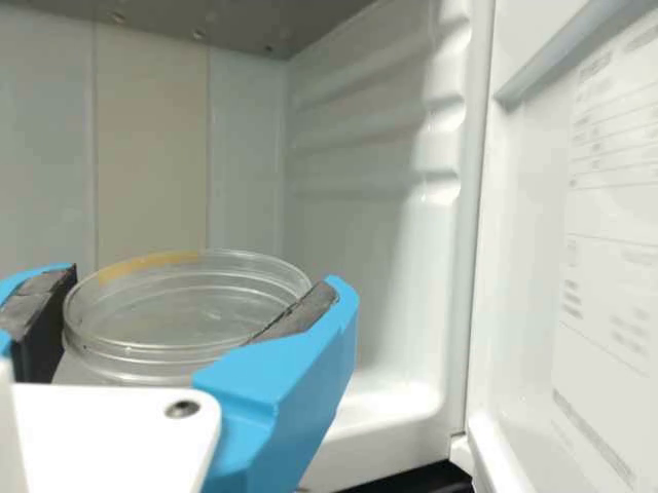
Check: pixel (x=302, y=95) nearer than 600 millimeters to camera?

yes

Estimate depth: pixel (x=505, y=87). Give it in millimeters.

Around 256 millimeters.

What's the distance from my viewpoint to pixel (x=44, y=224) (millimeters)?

It's 415 millimeters away.

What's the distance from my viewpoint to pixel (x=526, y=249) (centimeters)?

I'd say 23.3 centimeters.

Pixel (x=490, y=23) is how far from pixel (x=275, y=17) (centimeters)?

The distance is about 21.3 centimeters.

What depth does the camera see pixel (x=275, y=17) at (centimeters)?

41.1 centimeters from the camera.

